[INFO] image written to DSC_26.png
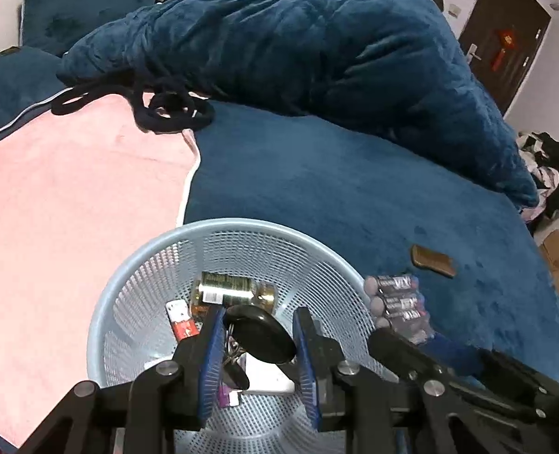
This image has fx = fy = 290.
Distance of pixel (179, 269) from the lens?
27.2cm

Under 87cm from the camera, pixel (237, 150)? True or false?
true

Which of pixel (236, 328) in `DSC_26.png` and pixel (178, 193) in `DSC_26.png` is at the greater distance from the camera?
pixel (178, 193) in `DSC_26.png`

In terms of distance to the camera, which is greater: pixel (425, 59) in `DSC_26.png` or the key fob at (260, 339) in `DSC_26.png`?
pixel (425, 59) in `DSC_26.png`

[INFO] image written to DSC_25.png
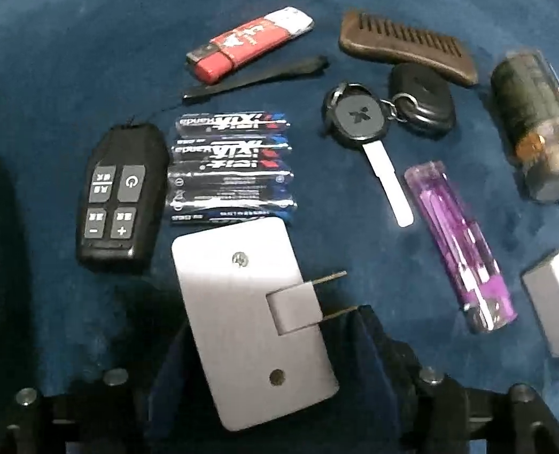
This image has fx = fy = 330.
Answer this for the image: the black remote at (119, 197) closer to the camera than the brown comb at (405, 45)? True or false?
true

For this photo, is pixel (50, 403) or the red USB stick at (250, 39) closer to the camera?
pixel (50, 403)

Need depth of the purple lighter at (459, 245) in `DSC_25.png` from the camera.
11.2cm

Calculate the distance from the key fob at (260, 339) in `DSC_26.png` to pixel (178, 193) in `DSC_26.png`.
32.7cm

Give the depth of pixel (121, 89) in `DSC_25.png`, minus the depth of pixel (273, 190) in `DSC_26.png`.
-33.9cm

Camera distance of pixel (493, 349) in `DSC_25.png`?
9.8cm

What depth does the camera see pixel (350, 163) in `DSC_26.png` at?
60.0cm

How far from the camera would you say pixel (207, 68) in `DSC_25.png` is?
12.6cm

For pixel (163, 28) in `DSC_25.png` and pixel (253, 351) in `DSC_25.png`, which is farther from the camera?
pixel (163, 28) in `DSC_25.png`

